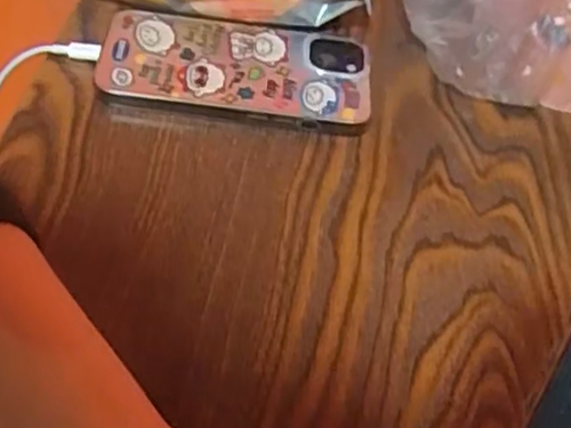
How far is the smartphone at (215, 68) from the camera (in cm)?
41.4
